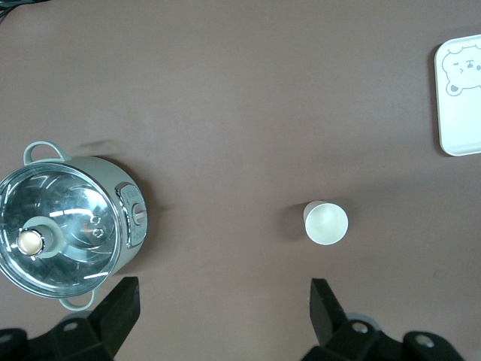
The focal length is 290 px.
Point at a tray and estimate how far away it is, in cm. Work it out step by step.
Location: (458, 56)
Edge pixels: (457, 38), (457, 156)
Size in pixels = 156 - 38 = 118 px
Physical size ≈ 22.3 cm
Depth = focal length × physical size / size in pixels = 290 × 22.3 / 118 = 54.8 cm
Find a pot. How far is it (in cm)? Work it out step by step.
Location: (74, 212)
Edge pixels: (36, 294), (95, 157)
Size in pixels = √((95 - 36)² + (294 - 157)²) = 149 px
Physical size ≈ 26.6 cm
Depth = focal length × physical size / size in pixels = 290 × 26.6 / 149 = 51.8 cm
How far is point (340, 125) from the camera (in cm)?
58.3
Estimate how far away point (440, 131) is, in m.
0.575
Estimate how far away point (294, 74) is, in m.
0.575
